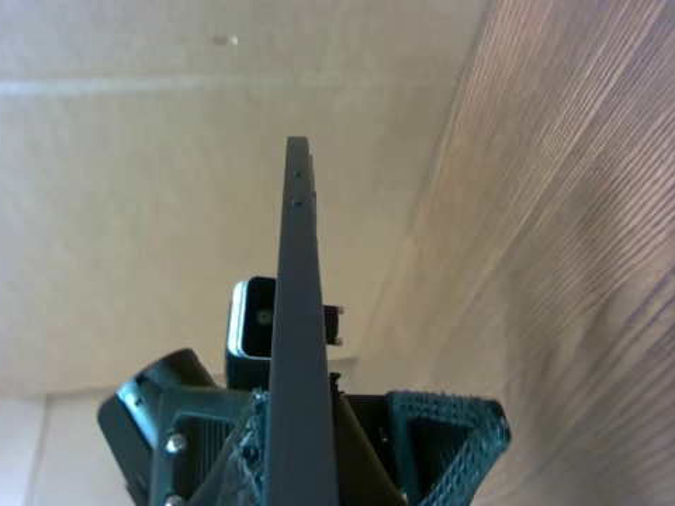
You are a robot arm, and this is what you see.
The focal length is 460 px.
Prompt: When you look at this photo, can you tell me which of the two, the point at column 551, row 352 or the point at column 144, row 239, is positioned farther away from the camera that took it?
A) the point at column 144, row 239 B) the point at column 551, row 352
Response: A)

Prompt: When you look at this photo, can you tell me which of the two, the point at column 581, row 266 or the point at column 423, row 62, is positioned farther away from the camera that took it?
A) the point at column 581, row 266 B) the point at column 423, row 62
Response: B)

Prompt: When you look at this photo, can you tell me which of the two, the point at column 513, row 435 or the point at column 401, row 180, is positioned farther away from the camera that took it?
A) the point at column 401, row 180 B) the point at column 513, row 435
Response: A)

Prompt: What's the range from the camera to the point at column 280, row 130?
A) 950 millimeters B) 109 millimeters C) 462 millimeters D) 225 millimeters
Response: C)

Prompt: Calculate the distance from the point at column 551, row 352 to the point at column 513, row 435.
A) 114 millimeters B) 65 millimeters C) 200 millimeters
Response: A)

